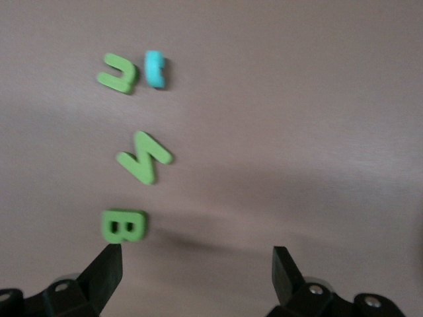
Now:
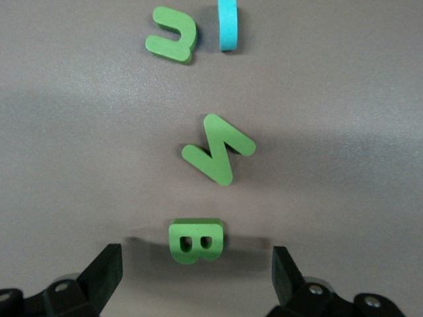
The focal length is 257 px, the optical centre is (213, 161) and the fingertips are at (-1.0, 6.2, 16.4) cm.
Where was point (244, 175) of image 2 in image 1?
[163, 178]
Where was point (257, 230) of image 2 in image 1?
[172, 221]
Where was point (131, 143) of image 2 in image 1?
[80, 147]
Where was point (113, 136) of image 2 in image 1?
[68, 141]
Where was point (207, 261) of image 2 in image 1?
[130, 241]
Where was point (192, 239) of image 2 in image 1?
[119, 223]
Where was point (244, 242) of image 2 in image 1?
[162, 229]
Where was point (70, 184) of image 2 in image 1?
[30, 174]
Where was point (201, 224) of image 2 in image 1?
[127, 212]
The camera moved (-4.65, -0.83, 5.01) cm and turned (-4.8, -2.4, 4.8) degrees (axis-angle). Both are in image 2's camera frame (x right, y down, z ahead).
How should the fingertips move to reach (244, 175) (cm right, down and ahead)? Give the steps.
Same point in image 1: (163, 178)
Lens distortion: small
With the camera's turn undone = (163, 178) rotated by (4.8, 2.4, -4.8) degrees = (175, 160)
Disparity in x = 175 - 244 = -69 px
Pixels from centre = 175 - 213 = -38 px
Depth = (focal length · move right - pixels from centre · move ahead) / disparity = (257 · (-4.65) - (-38) · 5.01) / (-69) = (-1195.05 - (-190.38)) / (-69) = -1004.67 / (-69) = 14.6 cm
Right of the camera = (x - centre x) · depth / focal length = (244 - 213) · 14.6 / 257 = 1.8 cm
Down from the camera = (y - centre y) · depth / focal length = (175 - 161) · 14.6 / 257 = 0.8 cm
Offset = (right, down, depth) - fingertips = (1.8, 0.8, 14.6) - (-1.0, 6.2, 16.4) = (2.8, -5.4, -1.8) cm
Is that point where the fingertips would close? no
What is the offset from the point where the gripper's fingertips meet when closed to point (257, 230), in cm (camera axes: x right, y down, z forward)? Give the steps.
Same point in image 1: (172, 221)
Lens distortion: small
With the camera's turn undone = (172, 221) rotated by (4.8, 2.4, -4.8) degrees = (188, 201)
Disparity in x = 188 - 257 = -69 px
Pixels from centre = 188 - 213 = -25 px
Depth = (focal length · move right - pixels from centre · move ahead) / disparity = (257 · (-4.65) - (-25) · 5.01) / (-69) = (-1195.05 - (-125.25)) / (-69) = -1069.8 / (-69) = 15.5 cm
Right of the camera = (x - centre x) · depth / focal length = (257 - 213) · 15.5 / 257 = 2.7 cm
Down from the camera = (y - centre y) · depth / focal length = (230 - 161) · 15.5 / 257 = 4.2 cm
Offset = (right, down, depth) - fingertips = (2.7, 4.2, 15.5) - (-1.0, 6.2, 16.4) = (3.7, -2.0, -0.9) cm
Is that point where the fingertips would close? no
